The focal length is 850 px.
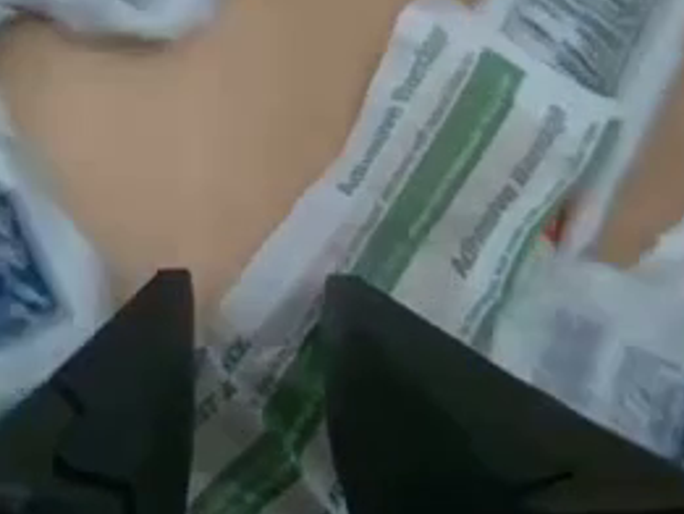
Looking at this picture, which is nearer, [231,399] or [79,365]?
[79,365]

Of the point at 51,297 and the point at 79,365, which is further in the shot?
the point at 51,297

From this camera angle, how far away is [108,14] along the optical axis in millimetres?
113

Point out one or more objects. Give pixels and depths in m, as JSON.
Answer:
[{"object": "green-printed packet", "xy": [402, 253], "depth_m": 0.116}]

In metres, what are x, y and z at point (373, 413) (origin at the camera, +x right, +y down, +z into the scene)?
(0.003, 0.016, 0.094)

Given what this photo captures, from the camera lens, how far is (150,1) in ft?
0.378

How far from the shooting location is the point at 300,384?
0.110m

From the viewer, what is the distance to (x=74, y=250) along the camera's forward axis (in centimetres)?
10.6

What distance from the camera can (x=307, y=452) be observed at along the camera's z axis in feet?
0.358

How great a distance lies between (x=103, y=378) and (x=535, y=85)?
8.0 centimetres

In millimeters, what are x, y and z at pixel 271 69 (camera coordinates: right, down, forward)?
(-10, -27, 120)

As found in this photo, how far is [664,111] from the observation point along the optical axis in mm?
136

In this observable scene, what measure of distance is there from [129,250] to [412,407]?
4.5 centimetres

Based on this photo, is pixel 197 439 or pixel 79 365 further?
pixel 197 439

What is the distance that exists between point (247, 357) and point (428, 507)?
0.116 feet

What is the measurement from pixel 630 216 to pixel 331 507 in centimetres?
6.0

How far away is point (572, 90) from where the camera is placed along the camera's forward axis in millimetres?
129

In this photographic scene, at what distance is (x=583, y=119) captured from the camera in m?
0.128
